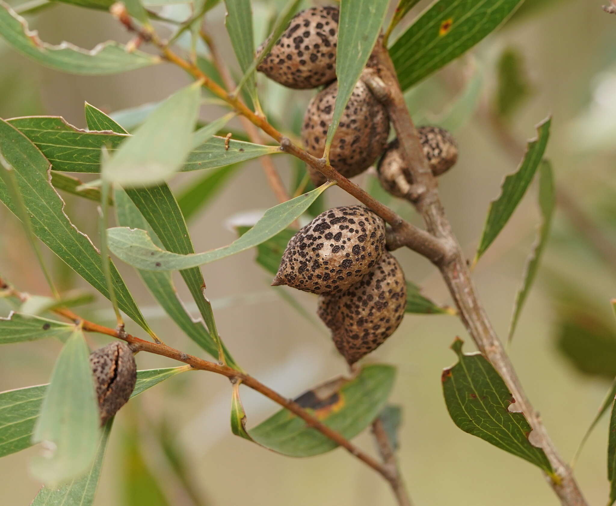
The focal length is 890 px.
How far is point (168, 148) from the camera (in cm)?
15.4
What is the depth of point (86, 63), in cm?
17.3
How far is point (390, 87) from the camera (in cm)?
21.6
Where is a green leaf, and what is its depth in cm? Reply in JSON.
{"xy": [91, 143], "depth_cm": 19.4}
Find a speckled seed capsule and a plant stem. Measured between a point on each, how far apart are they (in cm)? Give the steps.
Speckled seed capsule: pixel (366, 310), depth ≈ 20.6 cm
Plant stem: pixel (231, 376), depth ≈ 21.6 cm
Difference across the image ≈ 3.6 cm
Depth difference = 21.6 − 20.6 = 1.0 cm
Distance = √(difference across the image² + depth difference²) = √(3.6² + 1.0²) = 3.7 cm
